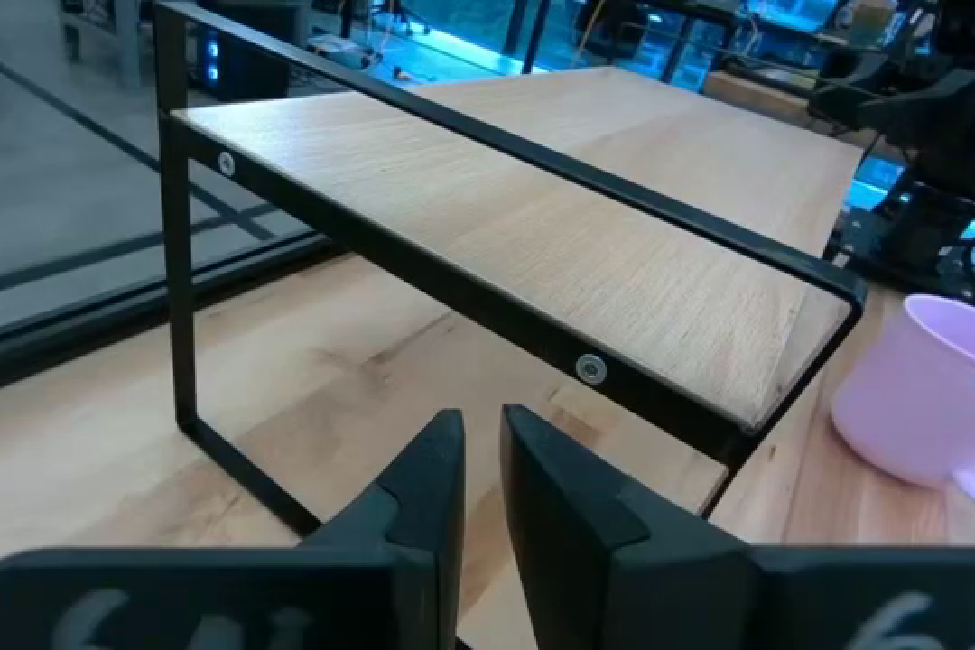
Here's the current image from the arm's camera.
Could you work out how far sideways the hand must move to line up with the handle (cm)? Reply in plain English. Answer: 33.1 centimetres right.
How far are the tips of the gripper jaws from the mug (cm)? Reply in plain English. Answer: Around 35.4 centimetres, I'd say.
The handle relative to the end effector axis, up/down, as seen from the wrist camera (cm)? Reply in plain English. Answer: About 15.9 centimetres down.
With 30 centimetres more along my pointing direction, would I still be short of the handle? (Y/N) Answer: N
